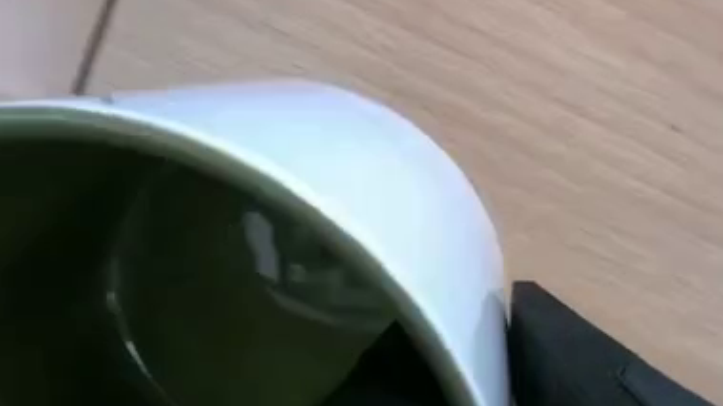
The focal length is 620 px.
Operator: what depth is the spot at pixel (485,134) at
Robot: 15.1 cm
Operator: What's the range from the camera to the spot at pixel (222,63)?
Robot: 16.2 cm
Operator: Camera distance of the spot at pixel (504,60)?
Robot: 14.9 cm
Operator: Estimate the distance between the camera and the spot at pixel (474,31).
Robot: 15.0 cm
Operator: What distance is the spot at pixel (392,42) from the camera at?
Robot: 15.4 cm
Operator: Tell me the distance from the viewpoint to the spot at pixel (252,44).
Robot: 16.1 cm
